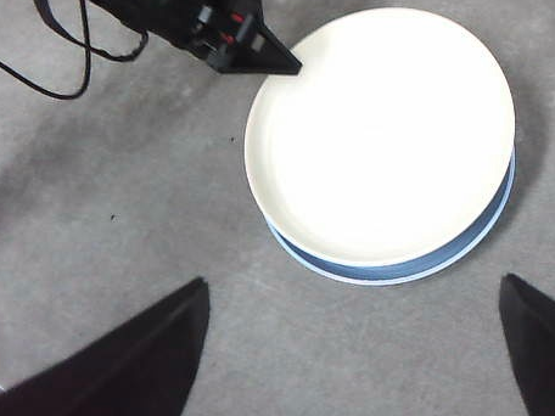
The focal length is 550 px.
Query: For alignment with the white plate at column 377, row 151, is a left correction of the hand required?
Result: no
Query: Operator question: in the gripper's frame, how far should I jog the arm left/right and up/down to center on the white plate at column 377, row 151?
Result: right by 17 mm and down by 69 mm
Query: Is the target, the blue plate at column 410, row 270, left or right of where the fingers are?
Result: right
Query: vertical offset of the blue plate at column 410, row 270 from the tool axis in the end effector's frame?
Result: down by 135 mm
